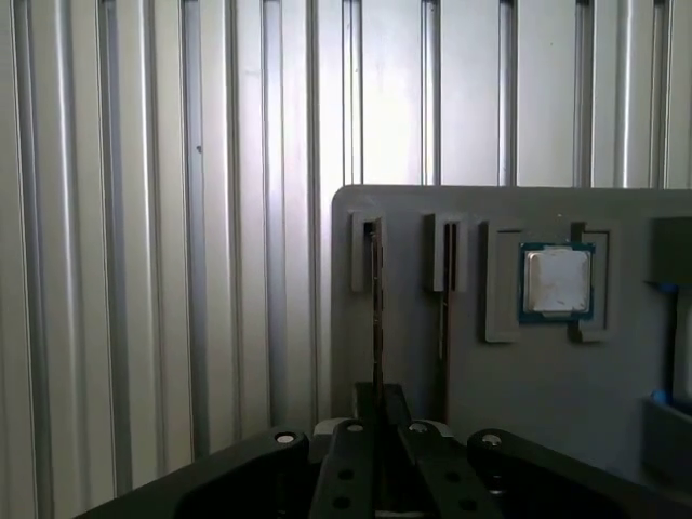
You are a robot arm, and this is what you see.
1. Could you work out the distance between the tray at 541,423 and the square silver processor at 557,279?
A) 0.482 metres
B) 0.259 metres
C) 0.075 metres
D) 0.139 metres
C
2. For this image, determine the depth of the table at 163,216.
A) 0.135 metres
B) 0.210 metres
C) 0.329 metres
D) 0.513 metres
B
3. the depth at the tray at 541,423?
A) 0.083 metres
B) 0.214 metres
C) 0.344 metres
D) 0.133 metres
B
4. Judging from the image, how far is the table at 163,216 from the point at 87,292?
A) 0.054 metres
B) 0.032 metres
A
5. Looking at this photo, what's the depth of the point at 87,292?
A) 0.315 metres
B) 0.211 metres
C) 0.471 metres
B
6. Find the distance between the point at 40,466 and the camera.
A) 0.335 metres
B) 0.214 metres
B
